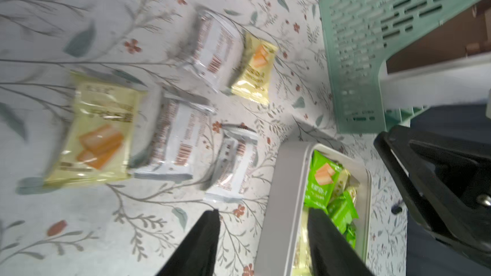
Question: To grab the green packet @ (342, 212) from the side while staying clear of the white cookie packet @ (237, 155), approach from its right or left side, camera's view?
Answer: Right.

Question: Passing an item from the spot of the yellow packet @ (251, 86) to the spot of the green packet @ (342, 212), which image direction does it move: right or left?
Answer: Right.

